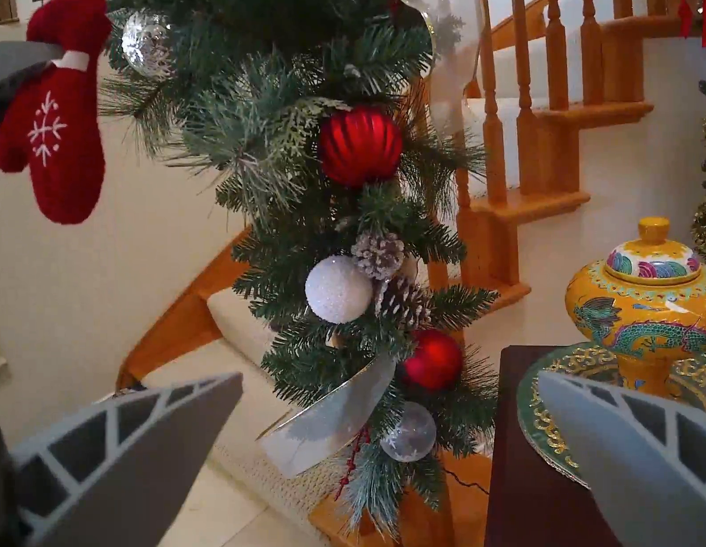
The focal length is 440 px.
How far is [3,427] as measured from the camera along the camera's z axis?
53.62 inches

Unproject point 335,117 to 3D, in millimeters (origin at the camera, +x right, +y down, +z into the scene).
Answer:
(-16, -132, 360)

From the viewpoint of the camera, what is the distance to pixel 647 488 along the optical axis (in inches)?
2.58

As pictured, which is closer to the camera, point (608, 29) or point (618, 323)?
point (618, 323)

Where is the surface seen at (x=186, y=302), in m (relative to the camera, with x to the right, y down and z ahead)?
(-0.706, 0.122, 1.834)

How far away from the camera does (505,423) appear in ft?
1.454

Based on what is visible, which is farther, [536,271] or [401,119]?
[536,271]

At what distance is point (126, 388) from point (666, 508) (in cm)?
191.8

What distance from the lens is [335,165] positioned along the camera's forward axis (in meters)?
0.367

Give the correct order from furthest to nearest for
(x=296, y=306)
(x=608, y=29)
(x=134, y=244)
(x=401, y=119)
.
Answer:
(x=134, y=244)
(x=608, y=29)
(x=296, y=306)
(x=401, y=119)

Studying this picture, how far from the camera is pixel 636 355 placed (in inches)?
12.61

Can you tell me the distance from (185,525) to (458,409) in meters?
1.074

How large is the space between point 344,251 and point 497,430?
0.247 meters

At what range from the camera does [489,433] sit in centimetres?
51.0

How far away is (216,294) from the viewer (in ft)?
6.108

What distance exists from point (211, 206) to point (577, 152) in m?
1.447

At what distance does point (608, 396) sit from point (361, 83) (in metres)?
0.337

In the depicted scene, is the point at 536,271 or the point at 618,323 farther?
the point at 536,271

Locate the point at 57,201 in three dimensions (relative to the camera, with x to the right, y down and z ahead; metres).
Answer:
(-0.159, -0.038, 0.224)

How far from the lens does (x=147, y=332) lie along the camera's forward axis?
176.2 cm

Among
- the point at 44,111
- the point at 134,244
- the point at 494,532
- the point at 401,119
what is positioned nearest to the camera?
the point at 44,111

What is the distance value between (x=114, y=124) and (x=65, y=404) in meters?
1.037

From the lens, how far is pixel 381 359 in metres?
0.476
